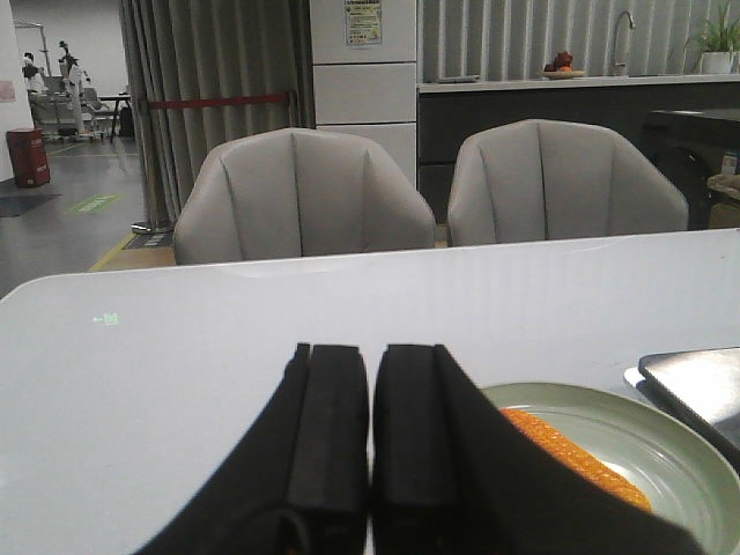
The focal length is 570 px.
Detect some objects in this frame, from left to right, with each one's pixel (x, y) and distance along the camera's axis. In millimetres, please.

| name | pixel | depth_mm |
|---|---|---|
| beige upholstered chair | [290, 192] | 1146 |
| beige upholstered chair | [526, 180] | 1211 |
| orange bumpy object | [538, 430] | 368 |
| light green plate | [686, 481] | 367 |

